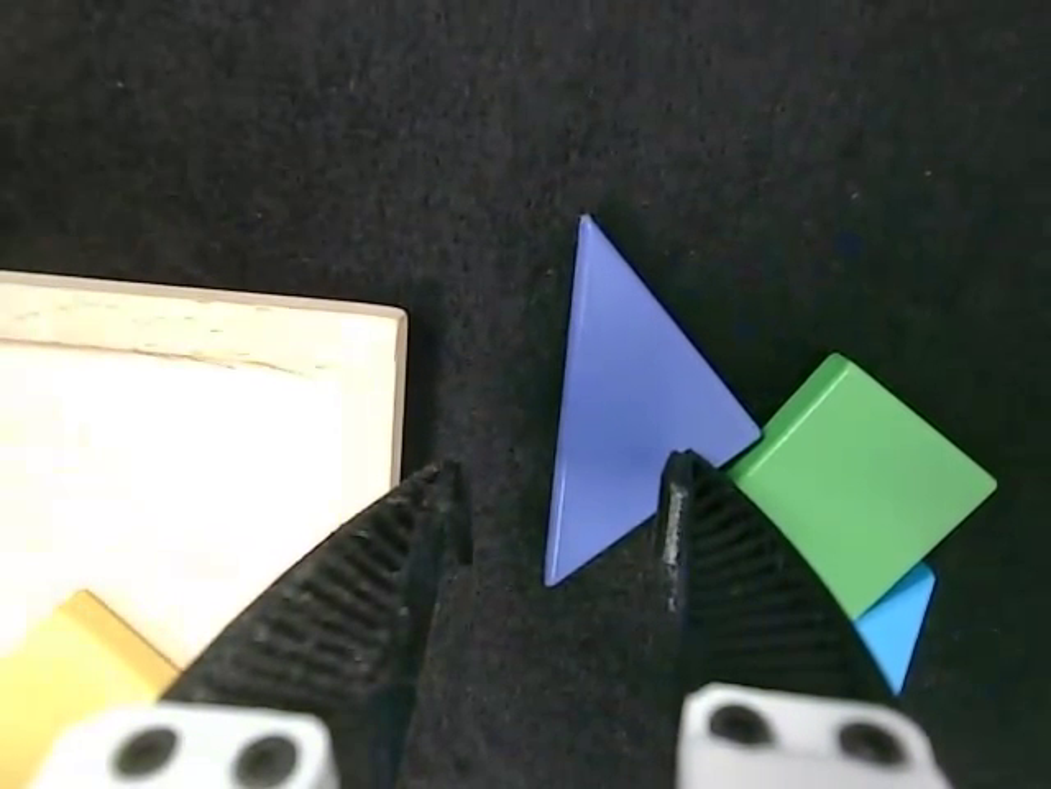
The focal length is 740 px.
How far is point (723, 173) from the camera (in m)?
0.123
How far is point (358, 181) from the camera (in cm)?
12.5
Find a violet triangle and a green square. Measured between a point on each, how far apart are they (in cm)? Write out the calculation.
Violet triangle: pixel (633, 405), depth ≈ 12.5 cm
Green square: pixel (864, 479), depth ≈ 12.7 cm
Gap across the image ≈ 4.2 cm
Depth gap = 12.7 − 12.5 = 0.2 cm
Total distance = √(gap across the image² + depth gap²) = √(4.2² + 0.2²) = 4.2 cm
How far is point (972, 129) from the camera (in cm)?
12.0
